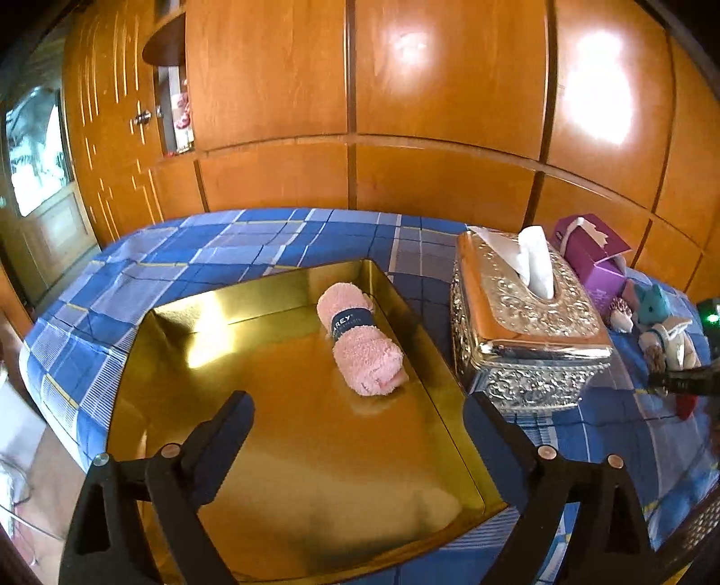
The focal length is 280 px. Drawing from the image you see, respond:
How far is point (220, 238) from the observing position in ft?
1.562

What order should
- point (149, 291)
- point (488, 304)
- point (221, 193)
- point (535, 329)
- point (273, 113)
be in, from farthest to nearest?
point (221, 193) > point (273, 113) > point (149, 291) > point (488, 304) > point (535, 329)

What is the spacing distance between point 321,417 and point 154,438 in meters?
0.169

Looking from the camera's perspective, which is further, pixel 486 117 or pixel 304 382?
pixel 486 117

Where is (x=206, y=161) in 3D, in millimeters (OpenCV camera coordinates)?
(-362, -366, 517)

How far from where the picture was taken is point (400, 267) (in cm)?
37.9

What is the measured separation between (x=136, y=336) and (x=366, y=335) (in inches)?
9.50

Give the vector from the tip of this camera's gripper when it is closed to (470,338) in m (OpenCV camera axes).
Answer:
(0.079, -0.018, 0.054)

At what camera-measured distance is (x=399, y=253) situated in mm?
409

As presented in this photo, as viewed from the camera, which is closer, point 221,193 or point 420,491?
point 420,491

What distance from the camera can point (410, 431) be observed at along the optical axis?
20.8 cm

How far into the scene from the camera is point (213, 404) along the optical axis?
23.0cm

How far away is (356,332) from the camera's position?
24.0cm

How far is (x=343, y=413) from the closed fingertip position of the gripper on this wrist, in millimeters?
108

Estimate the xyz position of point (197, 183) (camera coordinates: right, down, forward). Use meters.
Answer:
(-0.406, -0.331, 0.559)

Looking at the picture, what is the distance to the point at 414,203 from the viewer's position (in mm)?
527

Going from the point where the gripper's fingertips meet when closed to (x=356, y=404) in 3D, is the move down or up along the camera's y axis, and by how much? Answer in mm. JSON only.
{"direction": "down", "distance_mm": 43}

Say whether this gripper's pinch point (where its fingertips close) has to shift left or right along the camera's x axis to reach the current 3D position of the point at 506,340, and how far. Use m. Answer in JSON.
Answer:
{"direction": "right", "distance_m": 0.093}

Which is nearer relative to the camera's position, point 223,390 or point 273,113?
point 223,390

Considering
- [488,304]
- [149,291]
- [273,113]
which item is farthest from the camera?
[273,113]

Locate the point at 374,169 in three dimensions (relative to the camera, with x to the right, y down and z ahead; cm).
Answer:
(3.3, -28.6, 49.5)

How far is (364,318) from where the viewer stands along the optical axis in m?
0.256

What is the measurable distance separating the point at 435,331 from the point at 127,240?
0.792 metres

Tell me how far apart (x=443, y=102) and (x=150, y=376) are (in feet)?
1.988

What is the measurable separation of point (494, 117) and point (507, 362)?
477mm

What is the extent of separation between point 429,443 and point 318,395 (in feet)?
0.343

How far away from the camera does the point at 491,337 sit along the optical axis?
0.529ft
